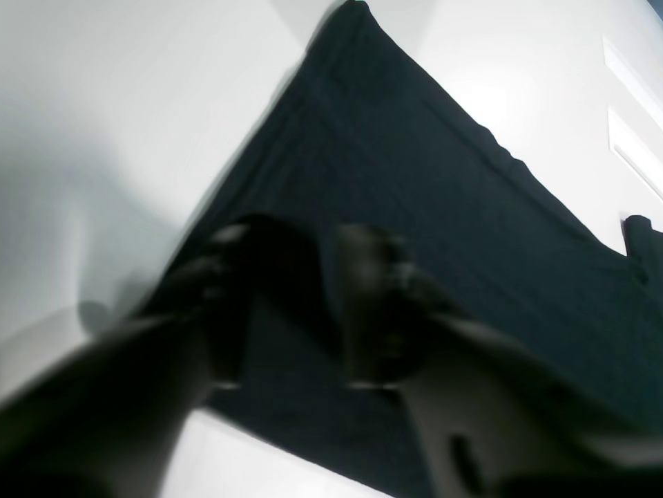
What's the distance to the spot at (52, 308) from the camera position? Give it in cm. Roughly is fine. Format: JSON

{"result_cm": 16}

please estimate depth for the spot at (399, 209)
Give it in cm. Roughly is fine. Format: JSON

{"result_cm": 28}

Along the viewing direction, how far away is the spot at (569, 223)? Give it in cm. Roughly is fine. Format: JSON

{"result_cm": 41}

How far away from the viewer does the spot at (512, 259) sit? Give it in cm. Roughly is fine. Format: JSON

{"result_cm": 33}

